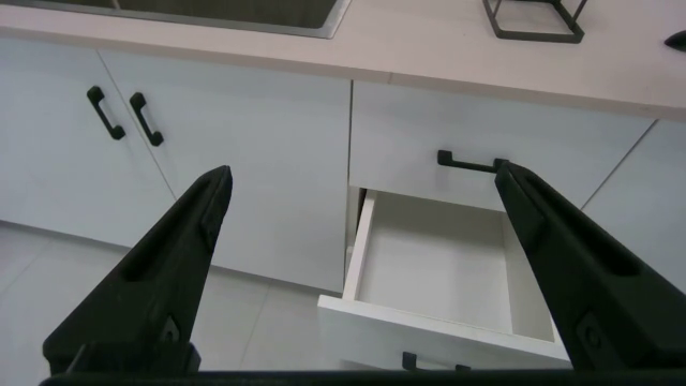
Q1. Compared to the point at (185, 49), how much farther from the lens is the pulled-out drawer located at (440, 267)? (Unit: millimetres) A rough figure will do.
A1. The pulled-out drawer located at (440, 267) is farther by 246 millimetres.

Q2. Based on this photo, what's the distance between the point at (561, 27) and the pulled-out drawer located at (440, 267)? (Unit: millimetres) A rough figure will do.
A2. The distance is about 462 millimetres.

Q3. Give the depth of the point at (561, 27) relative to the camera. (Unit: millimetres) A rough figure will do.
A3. 524 millimetres, roughly.

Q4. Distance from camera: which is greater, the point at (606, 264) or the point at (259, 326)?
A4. It would be the point at (259, 326).

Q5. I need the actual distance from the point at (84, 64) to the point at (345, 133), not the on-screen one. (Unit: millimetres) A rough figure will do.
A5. Straight line: 427 millimetres.

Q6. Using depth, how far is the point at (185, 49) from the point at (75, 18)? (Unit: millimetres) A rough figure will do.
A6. Somewhere around 218 millimetres.

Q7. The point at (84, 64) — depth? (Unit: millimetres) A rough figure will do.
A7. Depth: 553 millimetres.

